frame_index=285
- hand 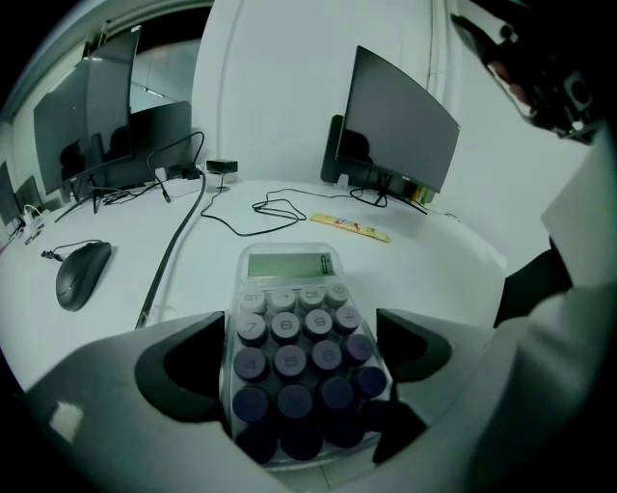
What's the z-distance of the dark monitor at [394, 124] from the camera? 13.7 inches
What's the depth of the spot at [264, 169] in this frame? 20.7 inches
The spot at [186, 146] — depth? 12.6 inches
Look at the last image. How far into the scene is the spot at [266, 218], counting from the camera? 9.8 inches
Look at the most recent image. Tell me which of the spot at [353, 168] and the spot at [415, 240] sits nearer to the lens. the spot at [415, 240]
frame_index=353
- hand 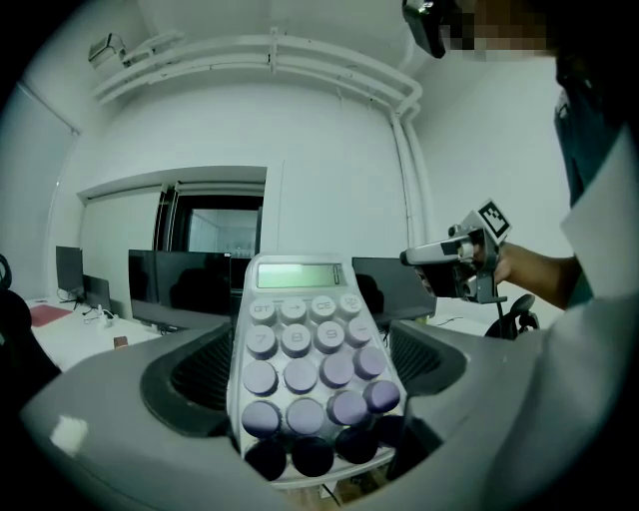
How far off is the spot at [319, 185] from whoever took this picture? 37.6 inches
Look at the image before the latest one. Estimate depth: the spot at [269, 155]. 19.7 inches
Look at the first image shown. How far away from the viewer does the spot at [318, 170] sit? 23.2 inches
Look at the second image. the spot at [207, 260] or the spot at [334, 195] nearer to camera the spot at [207, 260]
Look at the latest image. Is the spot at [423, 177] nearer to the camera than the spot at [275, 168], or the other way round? the spot at [275, 168]
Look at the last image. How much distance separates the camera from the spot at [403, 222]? 43.9 inches
